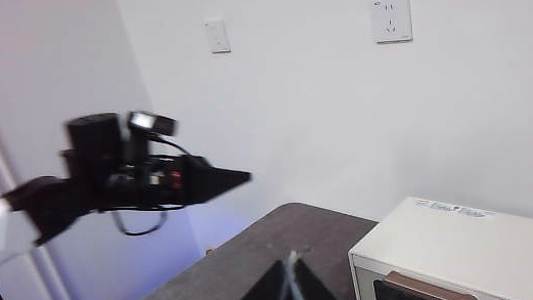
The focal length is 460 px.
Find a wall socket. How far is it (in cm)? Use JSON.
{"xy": [390, 11], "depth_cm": 90.3}
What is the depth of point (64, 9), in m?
1.376
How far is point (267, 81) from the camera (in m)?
1.201
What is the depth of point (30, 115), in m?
1.379
